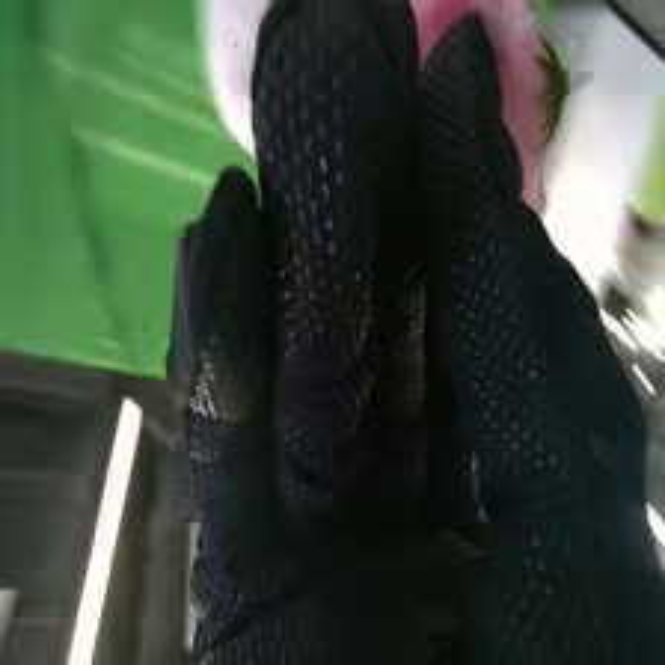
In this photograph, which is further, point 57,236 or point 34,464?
point 34,464

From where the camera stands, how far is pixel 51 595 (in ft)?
4.716

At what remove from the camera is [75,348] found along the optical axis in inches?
41.99

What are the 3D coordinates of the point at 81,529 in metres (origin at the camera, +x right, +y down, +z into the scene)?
(-1.212, 0.536, 1.587)

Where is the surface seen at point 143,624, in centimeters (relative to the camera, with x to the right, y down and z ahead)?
(-88.7, 76.8, 154.0)

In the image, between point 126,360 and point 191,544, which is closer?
point 126,360

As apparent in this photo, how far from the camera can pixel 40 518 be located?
1.541 m

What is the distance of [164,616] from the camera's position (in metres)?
1.594

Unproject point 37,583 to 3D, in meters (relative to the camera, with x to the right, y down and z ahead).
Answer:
(-1.286, 0.614, 1.436)

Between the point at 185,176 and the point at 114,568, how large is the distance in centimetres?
119.5

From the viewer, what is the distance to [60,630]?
1.399m

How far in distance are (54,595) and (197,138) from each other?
1.319 meters

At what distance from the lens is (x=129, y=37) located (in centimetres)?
90.3

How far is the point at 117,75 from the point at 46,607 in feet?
4.346

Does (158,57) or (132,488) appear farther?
(132,488)

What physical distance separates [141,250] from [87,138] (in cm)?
22.2

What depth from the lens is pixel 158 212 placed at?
105.7 cm

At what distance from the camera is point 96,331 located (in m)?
1.075

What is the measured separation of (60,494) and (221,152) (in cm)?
134.2

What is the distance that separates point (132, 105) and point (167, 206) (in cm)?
18.5

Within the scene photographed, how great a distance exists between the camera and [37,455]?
1.641 metres
